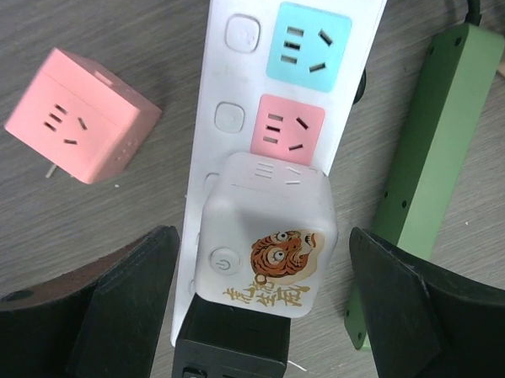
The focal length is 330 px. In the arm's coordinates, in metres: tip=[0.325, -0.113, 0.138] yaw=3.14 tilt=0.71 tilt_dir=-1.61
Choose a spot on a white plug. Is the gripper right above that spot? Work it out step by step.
White plug: at (268, 236)
Spot straight below the gripper: (263, 233)
Gap right in the image ≈ 0.002 m
Gap up in the image ≈ 0.005 m
Image right, in the arm's axes = (cos(yaw), sin(yaw)) = (cos(3.14), sin(3.14)) = (-1.000, 0.002)
Image up, in the arm's axes = (-sin(yaw), cos(yaw)) = (-0.002, -1.000)
Move = gap right × image right + gap up × image up = 0.002 × (-1.000, 0.002) + 0.005 × (-0.002, -1.000) = (-0.002, -0.005) m
Target = tip + move = (0.325, -0.113) + (-0.002, -0.005) = (0.323, -0.118) m
Distance to move = √((-0.002)² + (-0.005)²) = 0.005 m
Lined up (within 0.02 m)? 0.005 < 0.02, so yes
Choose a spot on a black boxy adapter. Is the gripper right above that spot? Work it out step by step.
Black boxy adapter: at (231, 350)
Spot straight below the gripper: (263, 233)
Gap right in the image ≈ -0.015 m
Gap up in the image ≈ -0.059 m
Image right, in the arm's axes = (cos(yaw), sin(yaw)) = (cos(3.14), sin(3.14)) = (-1.000, 0.002)
Image up, in the arm's axes = (-sin(yaw), cos(yaw)) = (-0.002, -1.000)
Move = gap right × image right + gap up × image up = -0.015 × (-1.000, 0.002) + (-0.059) × (-0.002, -1.000) = (0.015, 0.059) m
Target = tip + move = (0.325, -0.113) + (0.015, 0.059) = (0.340, -0.054) m
Distance to move = √(0.015² + 0.059²) = 0.061 m
Lined up (within 0.02 m)? 0.061 ≥ 0.02, so no
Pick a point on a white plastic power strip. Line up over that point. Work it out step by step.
White plastic power strip: at (244, 14)
Spot straight below the gripper: (263, 233)
Gap right in the image ≈ -0.007 m
Gap up in the image ≈ 0.096 m
Image right, in the arm's axes = (cos(yaw), sin(yaw)) = (cos(3.14), sin(3.14)) = (-1.000, 0.002)
Image up, in the arm's axes = (-sin(yaw), cos(yaw)) = (-0.002, -1.000)
Move = gap right × image right + gap up × image up = -0.007 × (-1.000, 0.002) + 0.096 × (-0.002, -1.000) = (0.007, -0.096) m
Target = tip + move = (0.325, -0.113) + (0.007, -0.096) = (0.332, -0.209) m
Distance to move = √(0.007² + (-0.096)²) = 0.096 m
Lined up already (within 0.02 m)? 0.096 ≥ 0.02, so no
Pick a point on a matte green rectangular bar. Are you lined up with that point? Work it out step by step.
Matte green rectangular bar: at (464, 56)
Spot straight below the gripper: (263, 233)
Gap right in the image ≈ 0.131 m
Gap up in the image ≈ 0.094 m
Image right, in the arm's axes = (cos(yaw), sin(yaw)) = (cos(3.14), sin(3.14)) = (-1.000, 0.002)
Image up, in the arm's axes = (-sin(yaw), cos(yaw)) = (-0.002, -1.000)
Move = gap right × image right + gap up × image up = 0.131 × (-1.000, 0.002) + 0.094 × (-0.002, -1.000) = (-0.131, -0.094) m
Target = tip + move = (0.325, -0.113) + (-0.131, -0.094) = (0.194, -0.207) m
Distance to move = √((-0.131)² + (-0.094)²) = 0.161 m
Lined up (within 0.02 m)? 0.161 ≥ 0.02, so no
